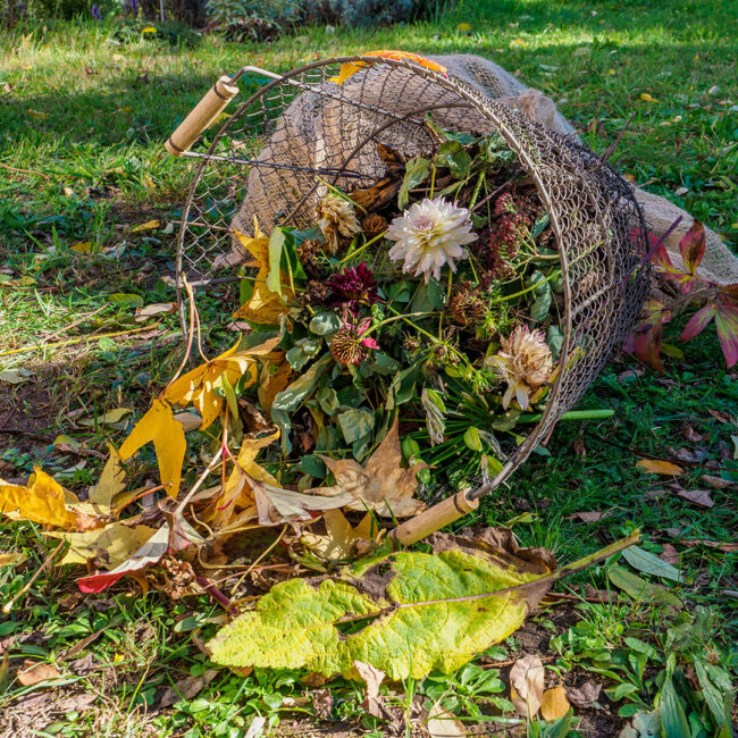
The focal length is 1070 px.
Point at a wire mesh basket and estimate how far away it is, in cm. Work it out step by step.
Location: (344, 154)
Endpoints: (191, 114), (647, 270)
Span in the image = √((647 - 191)² + (270 - 114)²) = 482 px
True span ≈ 48.5 cm
Distance from the camera = focal length · true span / span in the image = 1070 · 48.5 / 482 = 107.7 cm
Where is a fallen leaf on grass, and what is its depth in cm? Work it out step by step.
Location: (392, 612)
Endpoints: (211, 650), (548, 581)
Span in the image = √((548 - 211)² + (650 - 581)²) = 344 px
True span ≈ 26.0 cm
Distance from the camera = focal length · true span / span in the image = 1070 · 26.0 / 344 = 80.9 cm
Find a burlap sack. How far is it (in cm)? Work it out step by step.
Location: (345, 147)
Endpoints: (277, 130), (737, 259)
Span in the image = √((737 - 277)² + (259 - 130)²) = 478 px
True span ≈ 51.1 cm
Distance from the camera = focal length · true span / span in the image = 1070 · 51.1 / 478 = 114.4 cm
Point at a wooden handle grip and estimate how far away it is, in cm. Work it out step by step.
Location: (433, 519)
Endpoints: (392, 541), (478, 500)
Span in the image = √((478 - 392)² + (541 - 500)²) = 95 px
True span ≈ 7.5 cm
Distance from the camera = focal length · true span / span in the image = 1070 · 7.5 / 95 = 84.5 cm
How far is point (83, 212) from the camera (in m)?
1.454
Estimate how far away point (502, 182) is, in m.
0.985
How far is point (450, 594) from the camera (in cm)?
82.3
